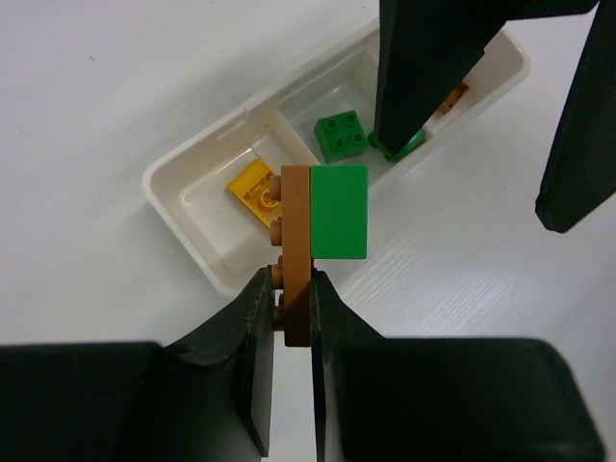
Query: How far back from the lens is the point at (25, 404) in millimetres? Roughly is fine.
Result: ~31mm.
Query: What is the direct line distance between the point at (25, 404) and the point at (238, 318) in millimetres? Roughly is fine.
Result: ~64mm.
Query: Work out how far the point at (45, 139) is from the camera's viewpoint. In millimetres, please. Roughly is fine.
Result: ~273mm.
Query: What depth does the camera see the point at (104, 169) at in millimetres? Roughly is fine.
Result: ~277mm.
